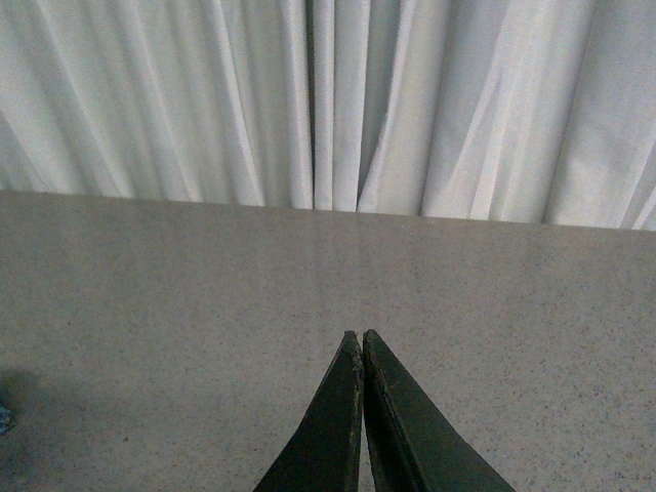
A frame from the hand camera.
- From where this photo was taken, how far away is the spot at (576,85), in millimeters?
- Somewhere near 503 mm.
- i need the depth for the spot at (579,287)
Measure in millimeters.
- It's 476 mm away.
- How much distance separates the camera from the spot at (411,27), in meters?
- Estimated at 0.484 m.
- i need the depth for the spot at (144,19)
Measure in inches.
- Estimated at 22.4 in.
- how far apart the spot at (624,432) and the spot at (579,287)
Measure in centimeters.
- Approximately 19.5 cm.
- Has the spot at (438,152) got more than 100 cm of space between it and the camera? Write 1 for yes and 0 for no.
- 0
